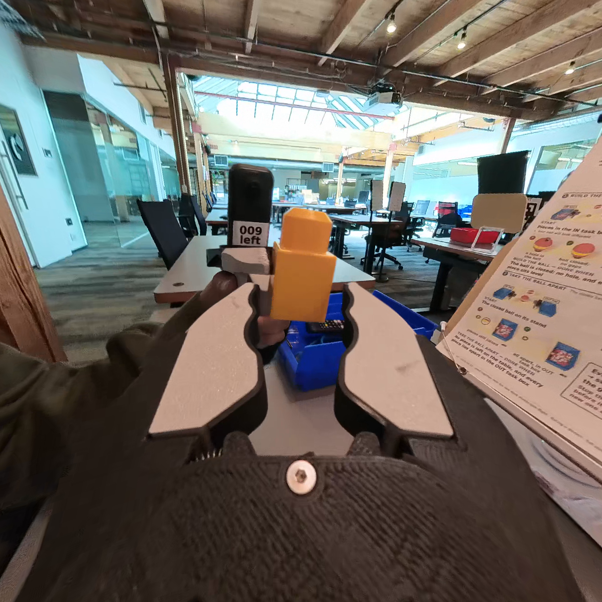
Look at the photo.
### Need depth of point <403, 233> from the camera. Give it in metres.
About 4.109 metres from the camera.

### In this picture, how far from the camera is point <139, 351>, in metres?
Depth: 0.298 metres.

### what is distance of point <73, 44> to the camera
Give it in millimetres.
I'd estimate 3559 millimetres.

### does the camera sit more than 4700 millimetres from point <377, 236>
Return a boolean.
False

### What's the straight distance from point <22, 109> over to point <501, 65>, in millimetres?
I'd say 7797 millimetres.

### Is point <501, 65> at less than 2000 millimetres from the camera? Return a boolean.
False

